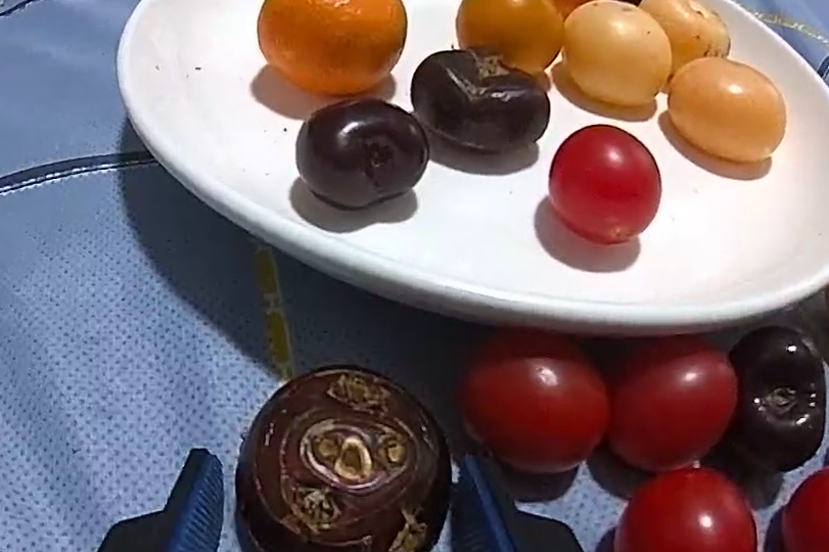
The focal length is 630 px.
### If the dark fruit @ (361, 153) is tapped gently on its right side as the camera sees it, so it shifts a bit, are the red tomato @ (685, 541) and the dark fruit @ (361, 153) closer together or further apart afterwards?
further apart

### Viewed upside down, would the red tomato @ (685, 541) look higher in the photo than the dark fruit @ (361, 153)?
yes

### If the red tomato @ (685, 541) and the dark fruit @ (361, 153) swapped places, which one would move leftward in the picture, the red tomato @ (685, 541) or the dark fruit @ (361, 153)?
the red tomato

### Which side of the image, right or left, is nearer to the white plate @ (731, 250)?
right

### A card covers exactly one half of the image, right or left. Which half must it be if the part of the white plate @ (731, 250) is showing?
left

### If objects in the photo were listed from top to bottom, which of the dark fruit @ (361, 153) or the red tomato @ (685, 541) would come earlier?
the dark fruit

